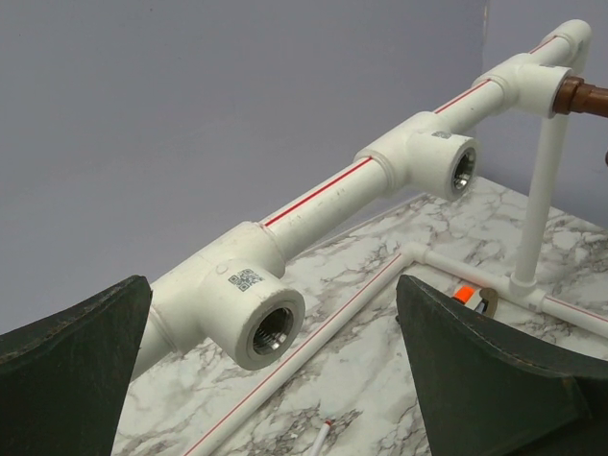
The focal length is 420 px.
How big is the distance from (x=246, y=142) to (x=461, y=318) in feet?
1.944

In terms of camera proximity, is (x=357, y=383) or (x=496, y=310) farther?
(x=496, y=310)

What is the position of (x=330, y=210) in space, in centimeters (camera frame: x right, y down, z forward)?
(1.4, -0.9, 21.7)

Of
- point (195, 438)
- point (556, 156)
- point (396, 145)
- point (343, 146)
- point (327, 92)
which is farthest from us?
point (343, 146)

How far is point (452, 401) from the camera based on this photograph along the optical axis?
0.102 meters

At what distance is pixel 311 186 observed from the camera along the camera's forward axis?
769 millimetres

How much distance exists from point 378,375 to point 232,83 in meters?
0.463

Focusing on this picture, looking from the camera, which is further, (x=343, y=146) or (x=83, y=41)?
(x=343, y=146)

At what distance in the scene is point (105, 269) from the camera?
2.080 feet

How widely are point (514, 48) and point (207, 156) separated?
608mm

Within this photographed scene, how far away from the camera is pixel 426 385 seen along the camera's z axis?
0.119m

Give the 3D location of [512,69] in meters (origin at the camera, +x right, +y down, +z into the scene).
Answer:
(0.159, -0.121, 0.321)

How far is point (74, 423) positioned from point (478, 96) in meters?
0.310

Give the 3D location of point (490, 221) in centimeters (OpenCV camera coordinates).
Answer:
(35.7, -1.3, 80.6)

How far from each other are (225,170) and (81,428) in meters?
0.587

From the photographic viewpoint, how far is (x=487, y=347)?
3.36 inches

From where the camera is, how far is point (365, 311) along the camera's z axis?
0.668m

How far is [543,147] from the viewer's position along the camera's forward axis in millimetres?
466

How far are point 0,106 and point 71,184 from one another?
0.122 metres

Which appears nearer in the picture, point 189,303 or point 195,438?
point 189,303

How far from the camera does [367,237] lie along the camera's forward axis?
82.6 cm

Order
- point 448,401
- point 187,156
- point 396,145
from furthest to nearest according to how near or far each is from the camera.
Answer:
point 187,156, point 396,145, point 448,401

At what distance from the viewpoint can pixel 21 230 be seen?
0.546m
